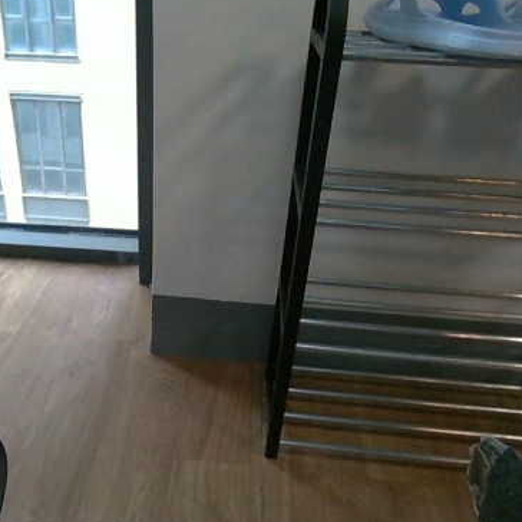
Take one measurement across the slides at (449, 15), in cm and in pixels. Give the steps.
Actual size ≈ 12.9 cm
Edges: (366, 12), (512, 19)
Apparent size = √((512 − 366)² + (19 − 12)²) = 146 px
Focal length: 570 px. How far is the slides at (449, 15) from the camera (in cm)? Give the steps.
Depth = focal length × actual size / apparent size = 570 × 12.9 / 146 = 50.4 cm
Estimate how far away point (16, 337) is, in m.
1.022
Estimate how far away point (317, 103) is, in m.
0.516
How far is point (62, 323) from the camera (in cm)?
106.7
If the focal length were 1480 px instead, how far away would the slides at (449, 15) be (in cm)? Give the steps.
Depth = focal length × actual size / apparent size = 1480 × 12.9 / 146 = 130.8 cm
